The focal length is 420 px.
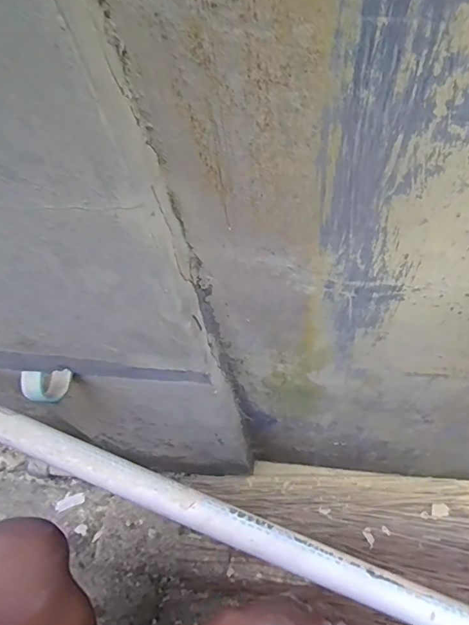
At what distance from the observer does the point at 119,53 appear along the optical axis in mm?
160

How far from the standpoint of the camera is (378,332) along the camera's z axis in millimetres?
298

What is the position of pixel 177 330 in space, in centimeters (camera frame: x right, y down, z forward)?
(-3.0, 1.0, 28.7)

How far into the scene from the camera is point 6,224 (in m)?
0.224

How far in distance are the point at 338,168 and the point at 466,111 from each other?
0.191 feet

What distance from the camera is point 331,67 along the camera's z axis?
0.144 meters

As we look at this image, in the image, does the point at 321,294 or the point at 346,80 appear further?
the point at 321,294

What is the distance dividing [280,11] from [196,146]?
0.070 metres

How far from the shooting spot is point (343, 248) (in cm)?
22.8

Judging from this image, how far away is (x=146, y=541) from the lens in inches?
27.13

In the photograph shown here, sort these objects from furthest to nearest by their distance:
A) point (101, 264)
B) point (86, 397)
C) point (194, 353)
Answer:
1. point (86, 397)
2. point (194, 353)
3. point (101, 264)

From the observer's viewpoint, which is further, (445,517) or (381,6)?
(445,517)

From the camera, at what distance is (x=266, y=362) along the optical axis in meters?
0.379

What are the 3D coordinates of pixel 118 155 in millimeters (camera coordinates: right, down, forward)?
(-41, -62, 170)

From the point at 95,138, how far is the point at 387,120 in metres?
0.112

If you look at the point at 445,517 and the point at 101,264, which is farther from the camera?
the point at 445,517

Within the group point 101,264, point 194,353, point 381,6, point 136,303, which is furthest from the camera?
point 194,353

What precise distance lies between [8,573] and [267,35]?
446 millimetres

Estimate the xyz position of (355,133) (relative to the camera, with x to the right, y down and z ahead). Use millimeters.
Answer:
(53, -76, 164)

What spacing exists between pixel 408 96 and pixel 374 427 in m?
0.424

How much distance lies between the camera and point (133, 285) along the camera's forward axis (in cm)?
25.2

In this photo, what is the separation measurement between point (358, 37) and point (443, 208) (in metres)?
0.091

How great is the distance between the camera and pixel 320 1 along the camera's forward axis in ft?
0.420
